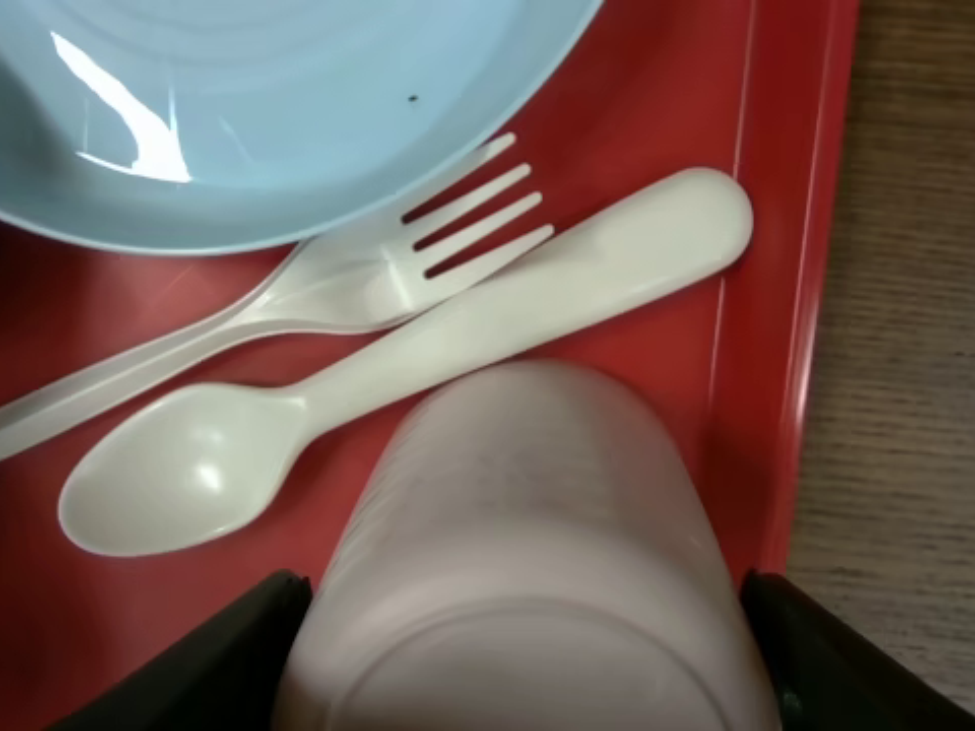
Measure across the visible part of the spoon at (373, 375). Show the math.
Physical size ≈ 16.0 cm
Edges: (65, 530), (742, 192)
Apparent size = √((742 - 65)² + (530 - 192)²) = 757 px
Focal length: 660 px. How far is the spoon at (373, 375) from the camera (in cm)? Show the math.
Depth = focal length × physical size / apparent size = 660 × 16.0 / 757 = 13.9 cm
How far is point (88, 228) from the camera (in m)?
0.132
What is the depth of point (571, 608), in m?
0.066
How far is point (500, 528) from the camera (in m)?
0.072
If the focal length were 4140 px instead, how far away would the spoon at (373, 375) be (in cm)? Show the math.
Depth = focal length × physical size / apparent size = 4140 × 16.0 / 757 = 87.5 cm
